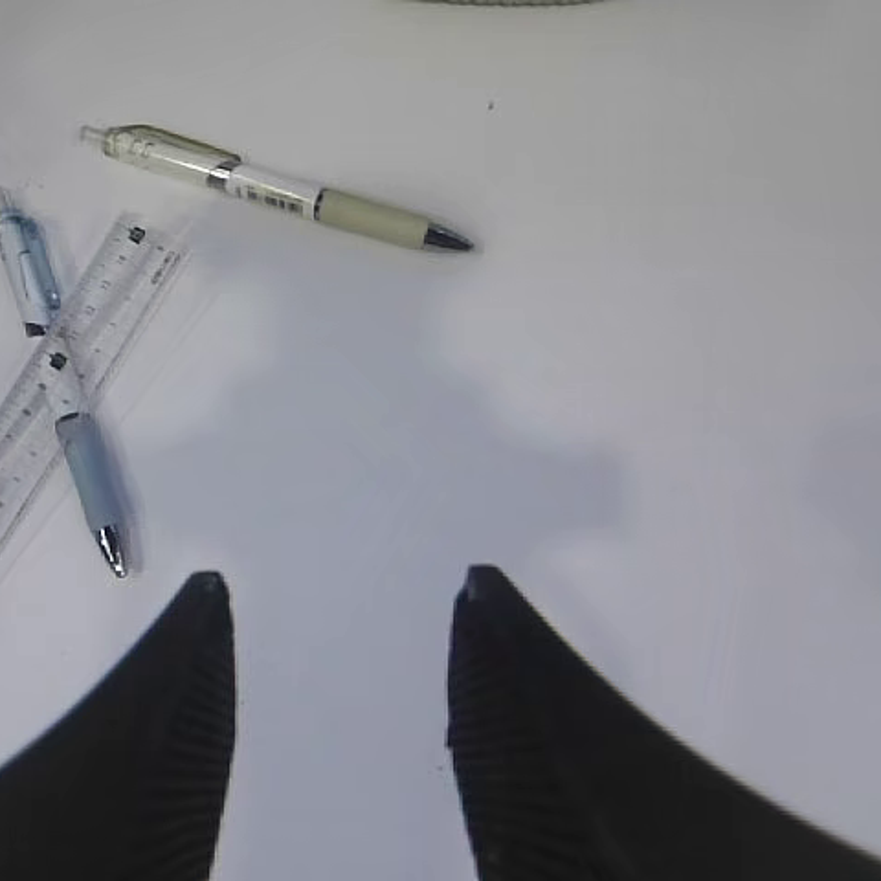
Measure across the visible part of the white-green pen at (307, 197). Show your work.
Real size ≈ 15.0 cm
Endpoints: (84, 127), (469, 249)
Size in the image = √((469 - 84)² + (249 - 127)²) = 404 px
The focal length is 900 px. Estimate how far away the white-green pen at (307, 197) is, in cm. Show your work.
Depth = focal length · real size / size in the image = 900 · 15.0 / 404 = 33.4 cm
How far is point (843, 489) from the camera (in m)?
0.268
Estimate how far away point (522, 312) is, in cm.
29.5
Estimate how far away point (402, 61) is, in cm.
32.5
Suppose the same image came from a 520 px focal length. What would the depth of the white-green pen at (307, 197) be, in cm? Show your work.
Depth = focal length · real size / size in the image = 520 · 15.0 / 404 = 19.3 cm
